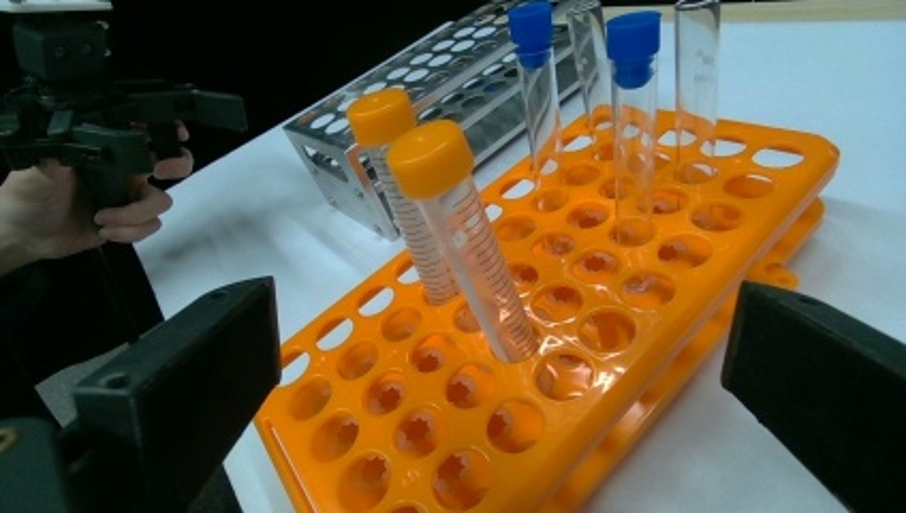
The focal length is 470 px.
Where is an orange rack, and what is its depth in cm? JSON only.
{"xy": [413, 426], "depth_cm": 15.8}
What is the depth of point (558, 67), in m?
0.371
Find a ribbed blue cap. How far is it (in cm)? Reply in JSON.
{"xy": [537, 28], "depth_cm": 16.7}
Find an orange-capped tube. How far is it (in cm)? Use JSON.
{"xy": [428, 154], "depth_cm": 11.0}
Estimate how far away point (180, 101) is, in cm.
33.3
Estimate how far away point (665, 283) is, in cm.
16.5
